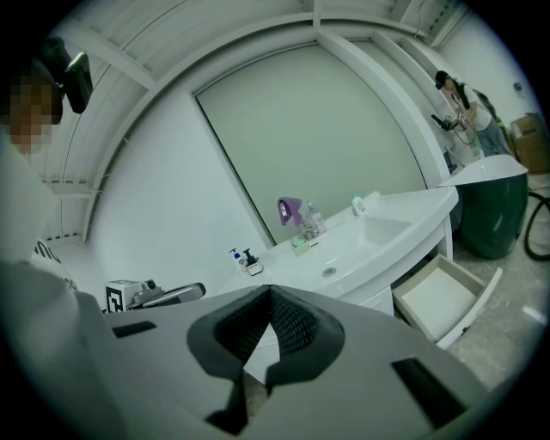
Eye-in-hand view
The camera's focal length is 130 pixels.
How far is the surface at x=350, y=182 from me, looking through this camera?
86.4 cm

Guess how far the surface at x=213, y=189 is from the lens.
80.3 cm

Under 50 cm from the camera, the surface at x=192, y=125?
No

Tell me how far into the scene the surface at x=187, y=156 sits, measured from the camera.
80.8 cm

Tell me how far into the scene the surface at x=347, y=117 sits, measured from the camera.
79.9 cm

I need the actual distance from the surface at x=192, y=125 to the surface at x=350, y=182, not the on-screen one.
128.8 cm

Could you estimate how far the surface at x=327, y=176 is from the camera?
88.1 cm

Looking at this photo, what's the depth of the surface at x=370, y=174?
83.3 cm

